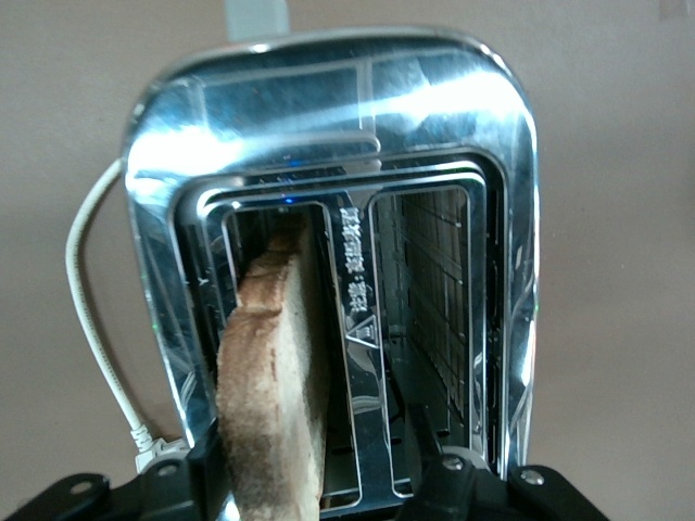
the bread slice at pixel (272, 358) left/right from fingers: Left by 1.3 cm
